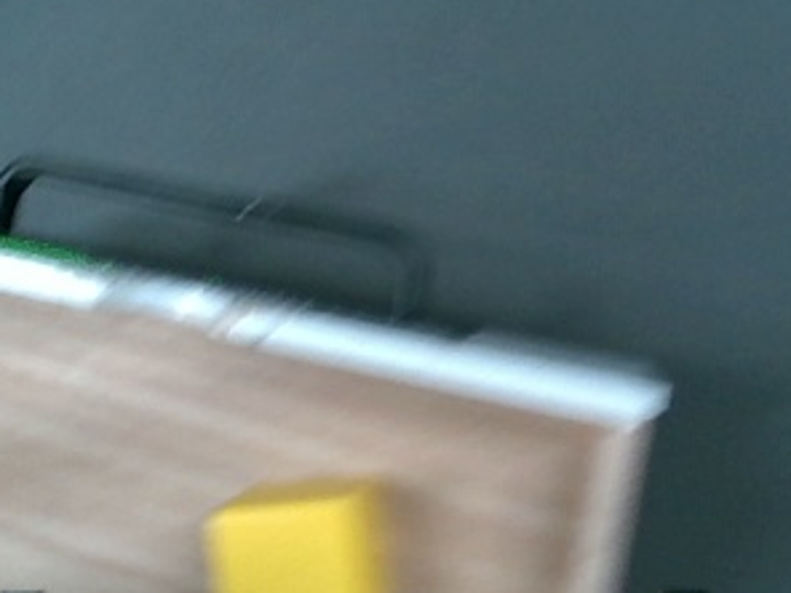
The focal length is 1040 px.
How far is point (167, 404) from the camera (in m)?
0.402
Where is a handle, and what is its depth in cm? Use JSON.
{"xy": [239, 212], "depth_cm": 50.1}
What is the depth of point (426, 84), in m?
0.484
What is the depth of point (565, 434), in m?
0.387
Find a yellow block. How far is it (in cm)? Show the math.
Position in the image: (292, 546)
Endpoints: (213, 570), (384, 558)
Span in the image = √((384 - 213)² + (570 - 558)²) = 171 px
Real span ≈ 6.1 cm
Distance = focal length · real span / span in the image = 1040 · 6.1 / 171 = 37.1 cm
